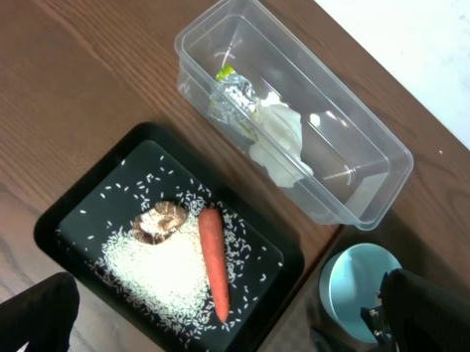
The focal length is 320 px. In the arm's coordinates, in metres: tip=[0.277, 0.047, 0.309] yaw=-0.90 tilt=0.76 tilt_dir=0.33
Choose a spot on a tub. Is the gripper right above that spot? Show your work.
Tub: at (348, 163)
Going straight down, the gripper lands at: (150, 263)
Error right in the image: about 0.286 m
Error up in the image: about 0.148 m
Image right, in the arm's axes = (cos(yaw), sin(yaw)) = (cos(-0.90), sin(-0.90)) = (0.622, -0.783)
Image up, in the arm's axes = (-sin(yaw), cos(yaw)) = (0.783, 0.622)
Move = error right * image right + error up * image up = 0.286 * (0.622, -0.783) + 0.148 * (0.783, 0.622) = (0.294, -0.132) m
Goal = tip + move = (0.277, 0.047) + (0.294, -0.132) = (0.571, -0.085) m
Distance to move = sqrt(0.294^2 + (-0.132)^2) = 0.322 m
Lined up (within 0.02 m)? 0.322 >= 0.02, so no
